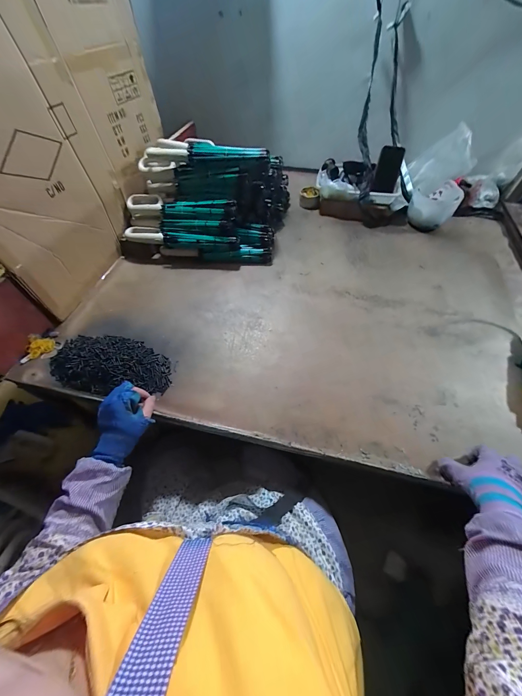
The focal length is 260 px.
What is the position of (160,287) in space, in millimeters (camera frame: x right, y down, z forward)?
(-298, -179, 783)

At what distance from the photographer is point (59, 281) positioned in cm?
67.3

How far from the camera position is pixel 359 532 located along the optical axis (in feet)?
2.28

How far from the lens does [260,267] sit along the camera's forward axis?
82.0 cm

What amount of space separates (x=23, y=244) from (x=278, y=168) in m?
0.79

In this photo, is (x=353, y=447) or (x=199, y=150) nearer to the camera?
(x=353, y=447)

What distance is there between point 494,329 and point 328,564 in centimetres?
68.1

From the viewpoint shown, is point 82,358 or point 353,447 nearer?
point 353,447

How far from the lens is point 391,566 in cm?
89.9

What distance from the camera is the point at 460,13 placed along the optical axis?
31.10 inches

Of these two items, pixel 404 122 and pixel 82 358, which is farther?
pixel 404 122

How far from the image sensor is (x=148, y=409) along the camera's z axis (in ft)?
1.69

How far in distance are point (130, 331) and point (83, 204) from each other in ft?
1.15

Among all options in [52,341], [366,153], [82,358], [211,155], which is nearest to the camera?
[82,358]

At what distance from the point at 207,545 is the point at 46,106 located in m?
0.89

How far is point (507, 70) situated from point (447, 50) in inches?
8.26

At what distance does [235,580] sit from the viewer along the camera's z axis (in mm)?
197

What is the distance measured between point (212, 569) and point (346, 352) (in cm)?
51.3

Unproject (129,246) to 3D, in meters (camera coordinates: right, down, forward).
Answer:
(-0.422, -0.323, 0.843)

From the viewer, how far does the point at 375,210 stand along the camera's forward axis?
0.94 meters

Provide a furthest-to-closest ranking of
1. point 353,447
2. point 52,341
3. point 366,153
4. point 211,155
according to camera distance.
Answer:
1. point 366,153
2. point 211,155
3. point 52,341
4. point 353,447

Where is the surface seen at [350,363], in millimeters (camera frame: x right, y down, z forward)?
(210, 37, 605)

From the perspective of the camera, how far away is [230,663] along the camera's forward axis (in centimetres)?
14.8
